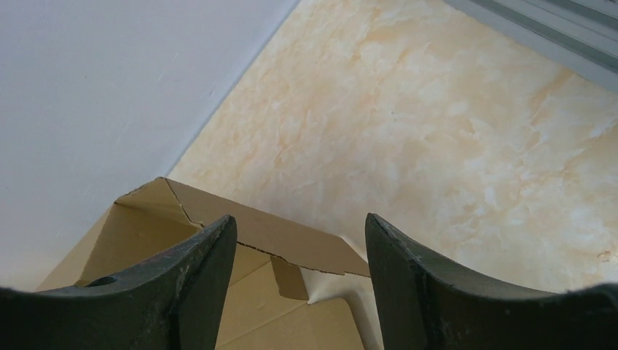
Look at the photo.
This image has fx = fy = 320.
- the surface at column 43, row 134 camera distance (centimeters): 44.9
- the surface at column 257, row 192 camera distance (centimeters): 39.7
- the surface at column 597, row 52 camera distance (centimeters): 21.5
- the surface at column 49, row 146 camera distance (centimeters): 46.5
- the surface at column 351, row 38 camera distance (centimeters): 36.2
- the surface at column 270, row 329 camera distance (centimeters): 33.2
